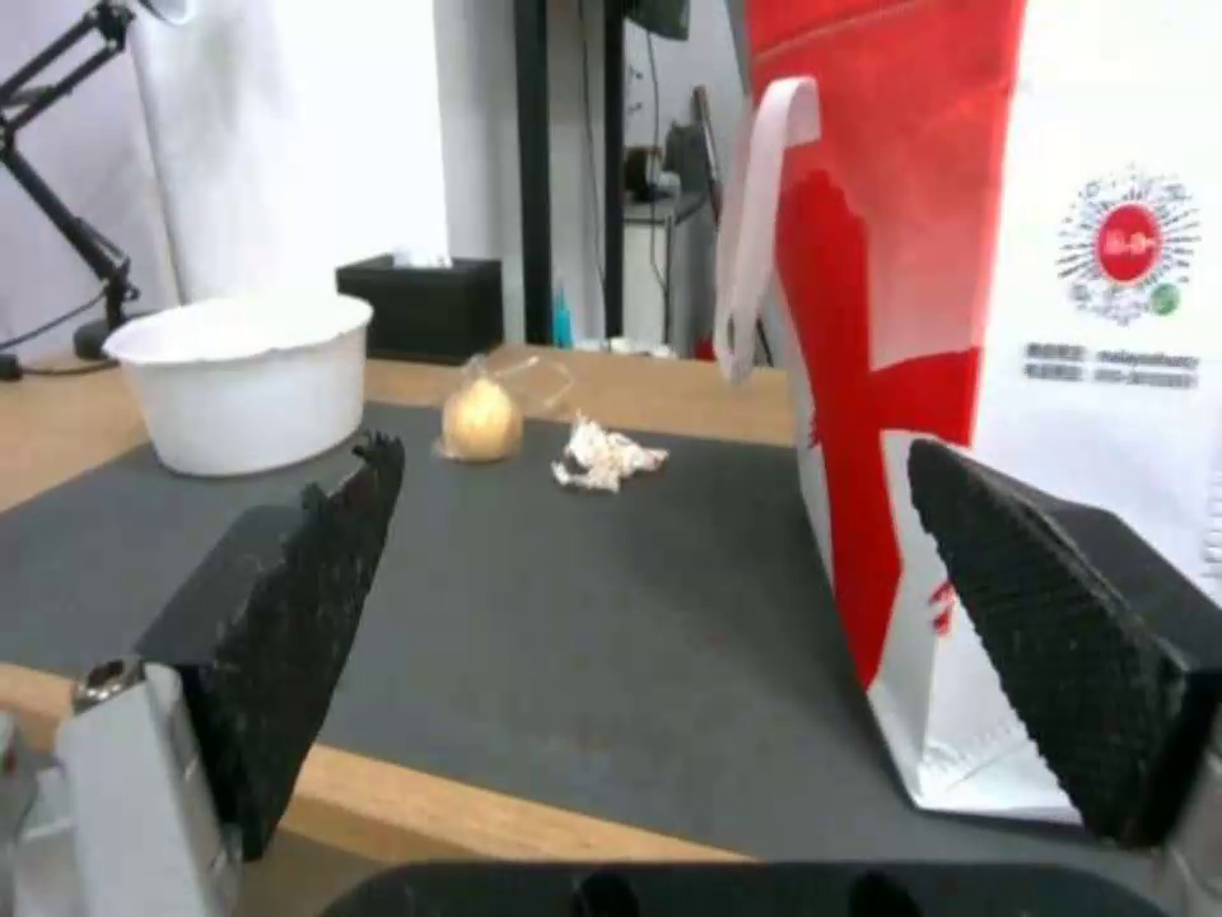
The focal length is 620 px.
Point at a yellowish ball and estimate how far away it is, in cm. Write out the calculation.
Location: (481, 418)
Endpoints: (443, 419), (522, 419)
Size in pixels = 522 − 443 = 79 px
Real size ≈ 7.6 cm
Distance from the camera = focal length × real size ÷ size in pixels = 620 × 7.6 ÷ 79 = 59.6 cm
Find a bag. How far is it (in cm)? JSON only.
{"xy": [978, 186], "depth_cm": 23.8}
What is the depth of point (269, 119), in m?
0.962
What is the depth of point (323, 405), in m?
0.586
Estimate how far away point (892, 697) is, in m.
0.304
